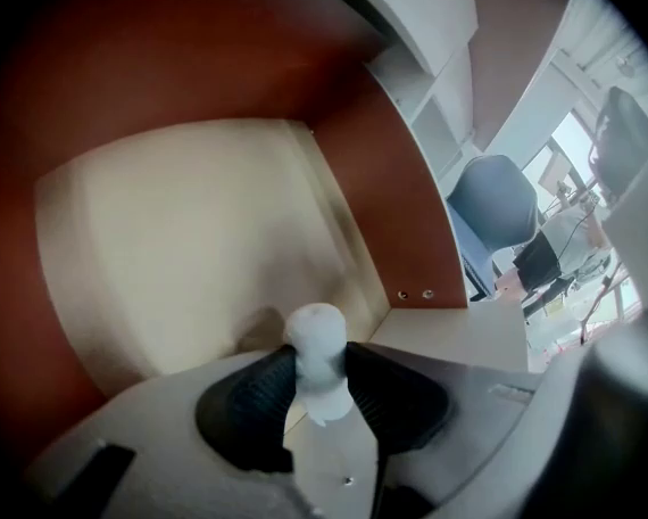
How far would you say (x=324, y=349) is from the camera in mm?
99

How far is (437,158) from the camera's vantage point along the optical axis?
0.484 metres

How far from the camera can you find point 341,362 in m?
0.104

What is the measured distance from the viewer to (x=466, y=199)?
27.04 inches
